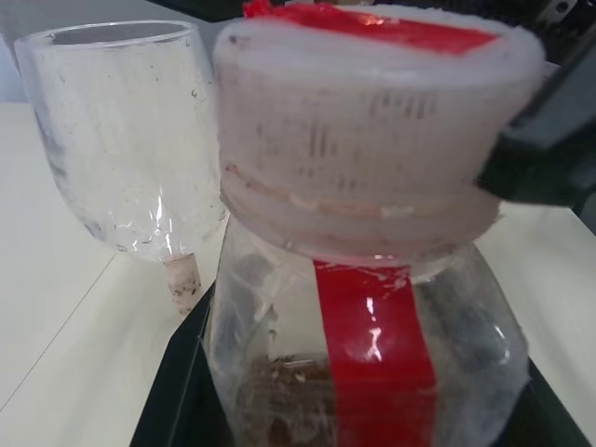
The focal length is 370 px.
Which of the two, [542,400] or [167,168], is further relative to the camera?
[167,168]

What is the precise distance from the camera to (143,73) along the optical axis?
0.113 m

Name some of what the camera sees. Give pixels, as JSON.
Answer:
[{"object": "wine glass", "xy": [122, 140]}]

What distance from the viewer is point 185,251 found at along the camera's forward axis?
0.517 feet

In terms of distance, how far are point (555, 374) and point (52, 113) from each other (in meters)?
0.267

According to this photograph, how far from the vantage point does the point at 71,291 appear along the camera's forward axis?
259 millimetres

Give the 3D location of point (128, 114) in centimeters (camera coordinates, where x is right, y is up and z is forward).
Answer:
(-5.5, 3.6, 11.7)

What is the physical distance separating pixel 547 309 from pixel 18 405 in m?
0.319

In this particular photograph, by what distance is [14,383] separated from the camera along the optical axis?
0.205 metres

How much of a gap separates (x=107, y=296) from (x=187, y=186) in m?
0.159

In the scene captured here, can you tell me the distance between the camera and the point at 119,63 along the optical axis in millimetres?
109

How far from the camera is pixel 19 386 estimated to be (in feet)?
0.667

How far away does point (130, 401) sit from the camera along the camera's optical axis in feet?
0.638

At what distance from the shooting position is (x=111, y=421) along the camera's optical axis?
18.7cm

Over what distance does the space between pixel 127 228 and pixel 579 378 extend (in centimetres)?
24.5

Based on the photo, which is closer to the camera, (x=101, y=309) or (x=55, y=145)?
(x=55, y=145)

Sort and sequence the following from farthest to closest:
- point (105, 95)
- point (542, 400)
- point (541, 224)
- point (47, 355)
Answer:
point (541, 224), point (47, 355), point (105, 95), point (542, 400)

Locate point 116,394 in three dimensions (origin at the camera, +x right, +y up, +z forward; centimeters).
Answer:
(-9.9, -9.3, 19.8)
